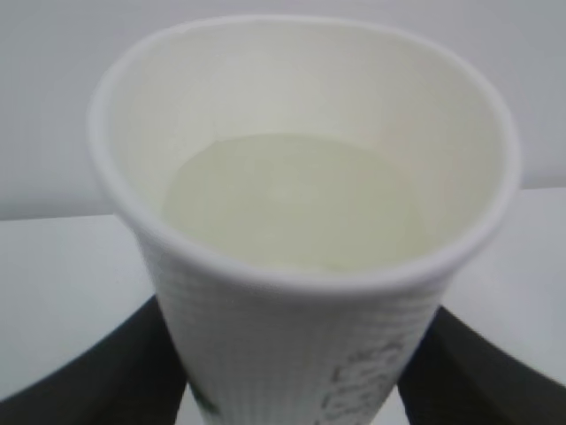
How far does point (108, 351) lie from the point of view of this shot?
roughly 0.083 meters
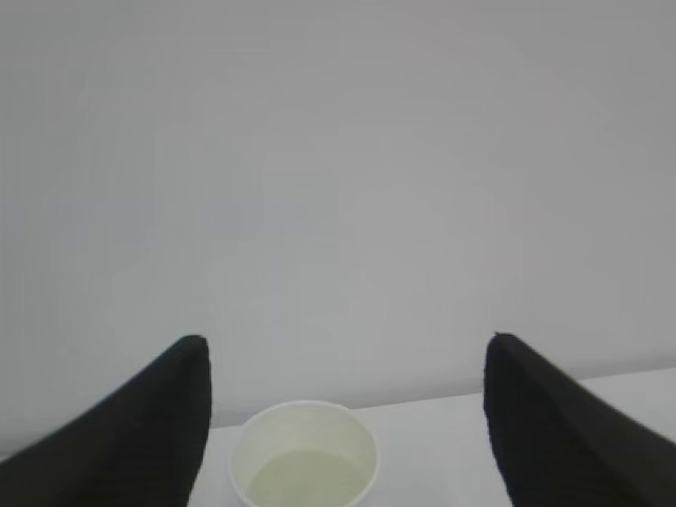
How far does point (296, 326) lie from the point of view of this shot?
roughly 0.481 meters
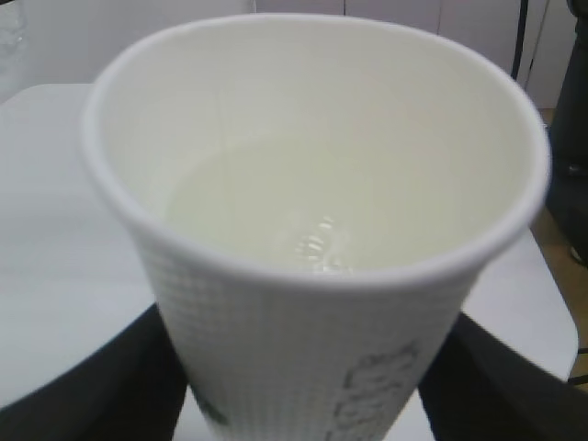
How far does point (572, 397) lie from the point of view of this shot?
roughly 0.071 meters
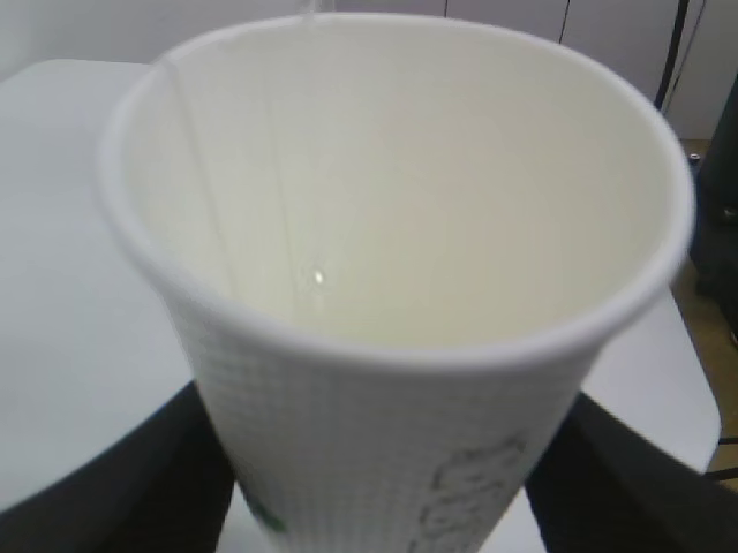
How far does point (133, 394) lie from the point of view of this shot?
roughly 0.293 meters
